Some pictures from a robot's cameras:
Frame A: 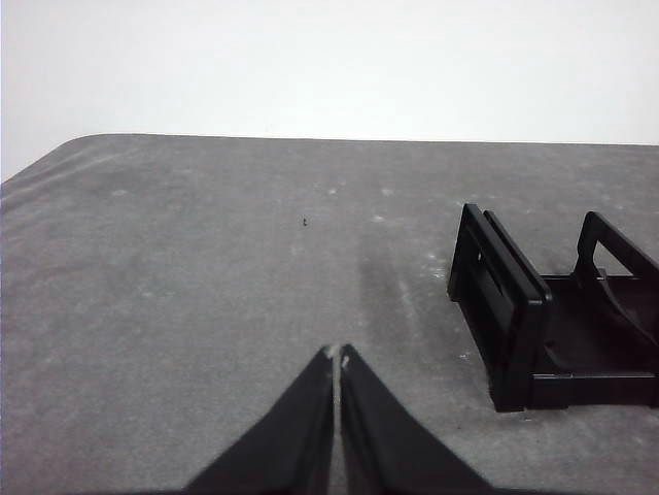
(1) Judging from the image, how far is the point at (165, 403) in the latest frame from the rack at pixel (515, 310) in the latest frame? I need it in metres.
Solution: The distance is about 0.203 meters.
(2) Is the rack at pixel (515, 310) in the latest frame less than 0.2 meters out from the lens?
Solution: Nope.
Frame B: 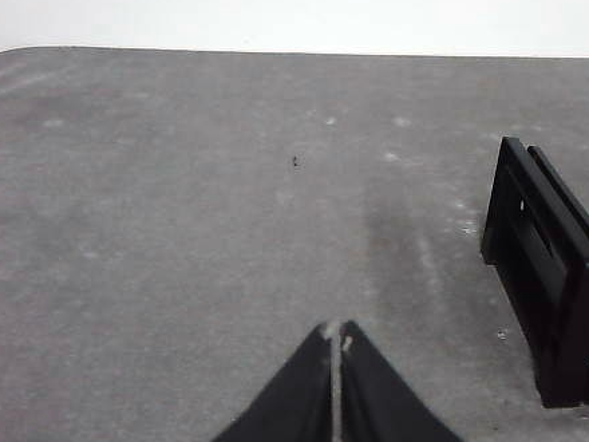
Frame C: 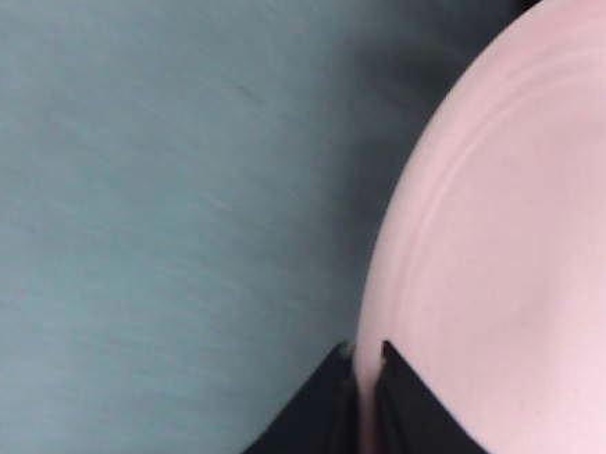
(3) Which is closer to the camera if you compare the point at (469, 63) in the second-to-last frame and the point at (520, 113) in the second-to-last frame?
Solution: The point at (520, 113) in the second-to-last frame is nearer.
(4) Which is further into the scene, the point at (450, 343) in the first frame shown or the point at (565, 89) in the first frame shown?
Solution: That would be the point at (565, 89) in the first frame shown.
